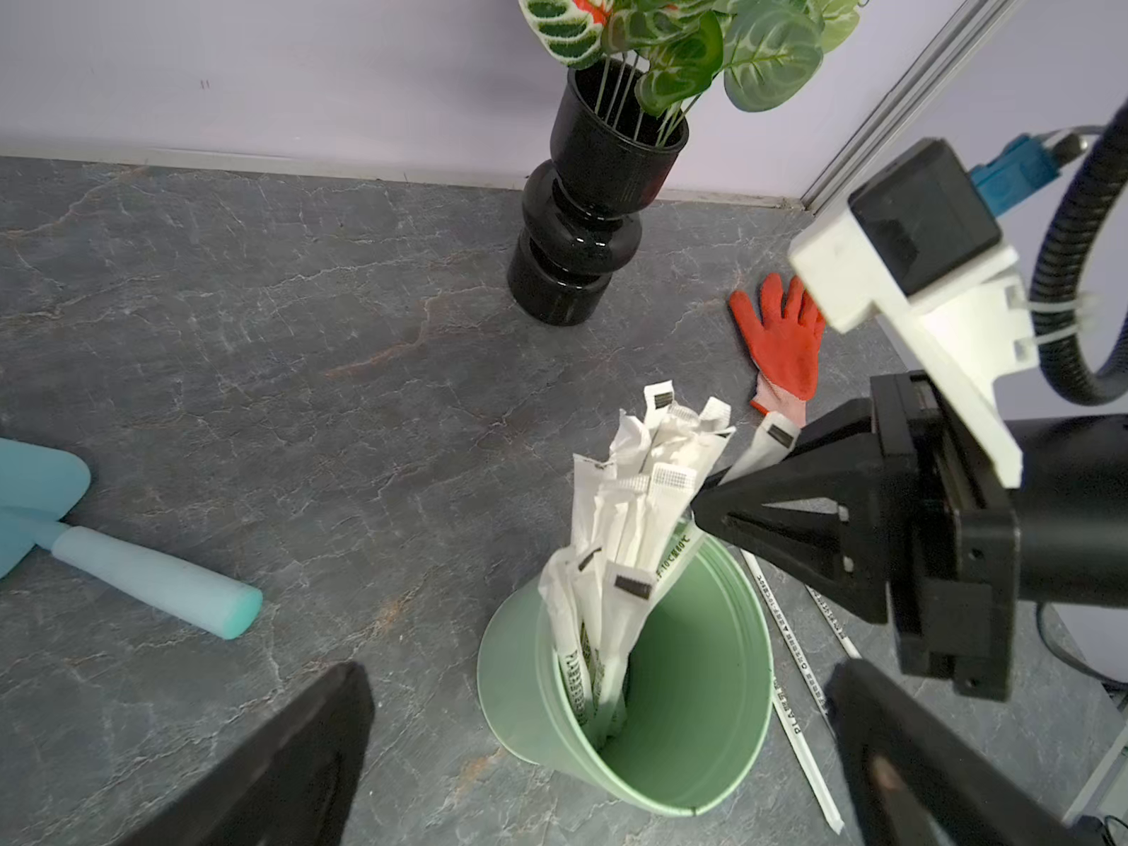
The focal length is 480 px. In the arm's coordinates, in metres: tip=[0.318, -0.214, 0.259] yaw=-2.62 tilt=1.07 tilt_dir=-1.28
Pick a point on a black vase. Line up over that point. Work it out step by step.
Black vase: pixel (589, 220)
Going straight down, the gripper lands at: (438, 719)
Offset right in the picture ≈ 0.047 m
Offset up in the picture ≈ 0.296 m
Picture right, in the arm's axes = (cos(yaw), sin(yaw)) = (cos(-2.62), sin(-2.62)) = (-0.867, -0.498)
Picture up, in the arm's axes = (-sin(yaw), cos(yaw)) = (0.498, -0.867)
Move = offset right · picture right + offset up · picture up = 0.047 · (-0.867, -0.498) + 0.296 · (0.498, -0.867) = (0.107, -0.280) m
New position = tip + move = (0.318, -0.214) + (0.107, -0.280) = (0.425, -0.494) m
Distance to move = √(0.107² + (-0.280)²) = 0.300 m
Already lined up (within 0.02 m)? 0.300 ≥ 0.02, so no
